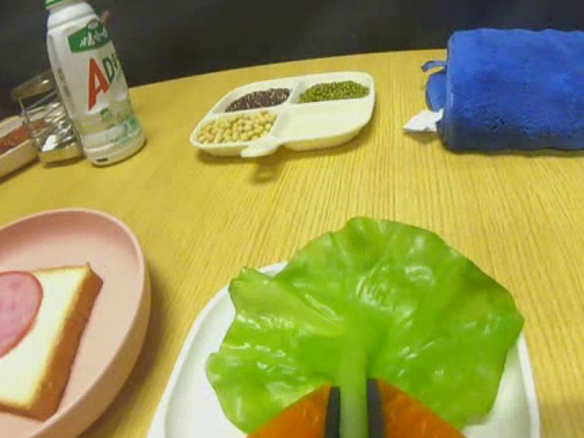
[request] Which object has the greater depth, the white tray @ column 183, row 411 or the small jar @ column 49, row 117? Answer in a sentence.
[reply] Comparing the white tray @ column 183, row 411 with the small jar @ column 49, row 117, the object at greater depth is the small jar.
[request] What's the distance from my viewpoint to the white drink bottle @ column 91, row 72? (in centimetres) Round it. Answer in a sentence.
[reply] Measured from the camera, the white drink bottle @ column 91, row 72 is 35 cm away.
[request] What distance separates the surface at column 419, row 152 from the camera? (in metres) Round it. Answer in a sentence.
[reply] The depth of the surface at column 419, row 152 is 0.31 m.
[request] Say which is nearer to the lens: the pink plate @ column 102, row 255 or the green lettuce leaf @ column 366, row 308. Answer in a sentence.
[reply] Of the pink plate @ column 102, row 255 and the green lettuce leaf @ column 366, row 308, the one in front from the camera's view is the green lettuce leaf.
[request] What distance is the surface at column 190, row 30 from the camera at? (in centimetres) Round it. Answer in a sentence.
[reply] The z-distance from the camera to the surface at column 190, row 30 is 66 cm.
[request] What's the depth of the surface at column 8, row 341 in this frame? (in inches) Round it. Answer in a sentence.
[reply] Looking through the camera, the surface at column 8, row 341 is about 7 in away.
